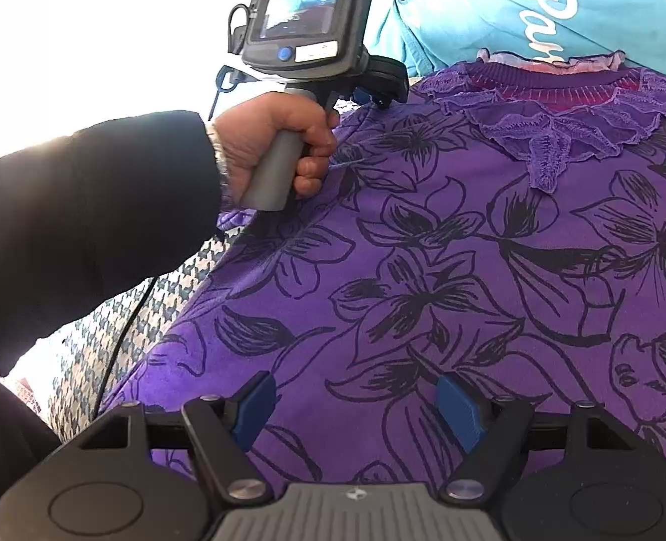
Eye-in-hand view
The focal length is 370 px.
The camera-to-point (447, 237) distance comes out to 8.5 inches.
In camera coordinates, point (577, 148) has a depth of 8.6 inches.
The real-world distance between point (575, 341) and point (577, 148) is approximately 6.3 inches.
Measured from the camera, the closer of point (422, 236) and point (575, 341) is point (575, 341).
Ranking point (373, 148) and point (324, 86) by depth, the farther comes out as point (373, 148).
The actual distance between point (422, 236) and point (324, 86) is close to 5.4 inches.
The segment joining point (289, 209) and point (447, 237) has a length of 5.1 inches.
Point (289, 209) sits 11.4 inches from the camera.
